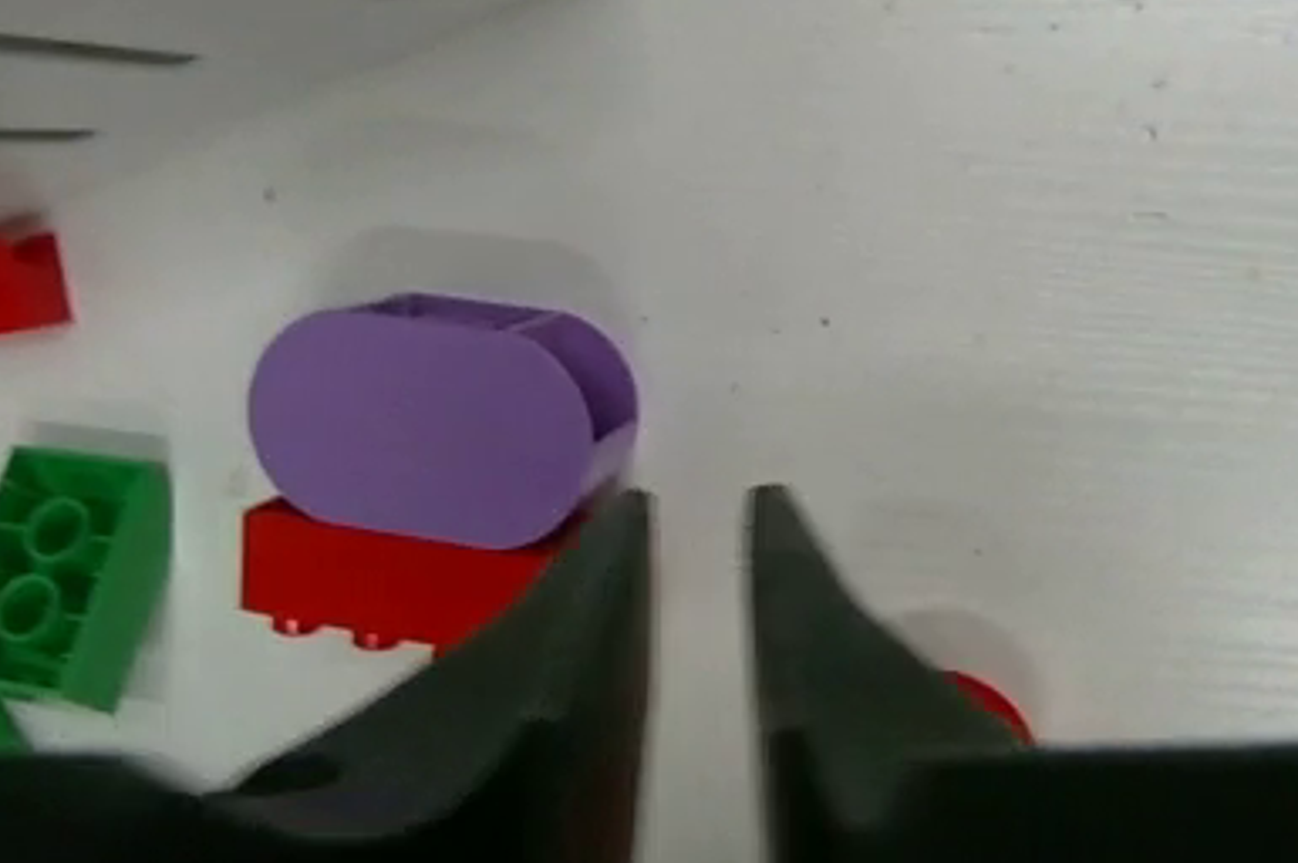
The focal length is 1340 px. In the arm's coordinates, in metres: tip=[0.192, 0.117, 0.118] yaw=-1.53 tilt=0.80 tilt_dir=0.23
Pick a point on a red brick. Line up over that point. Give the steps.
Red brick: pixel (375, 574)
Spot straight below the gripper: (825, 399)
Offset right in the picture: about -0.077 m
Offset up in the picture: about -0.029 m
Picture right, in the arm's axes = (cos(yaw), sin(yaw)) = (cos(-1.53), sin(-1.53)) = (0.041, -0.999)
Picture up, in the arm's axes = (-sin(yaw), cos(yaw)) = (0.999, 0.041)
Move = offset right * picture right + offset up * picture up = -0.077 * (0.041, -0.999) + (-0.029) * (0.999, 0.041) = (-0.032, 0.076) m
Goal = tip + move = (0.192, 0.117) + (-0.032, 0.076) = (0.160, 0.193) m
Length of the move = sqrt((-0.032)^2 + 0.076^2) = 0.082 m
Already lined up (within 0.02 m)? 0.082 >= 0.02, so no
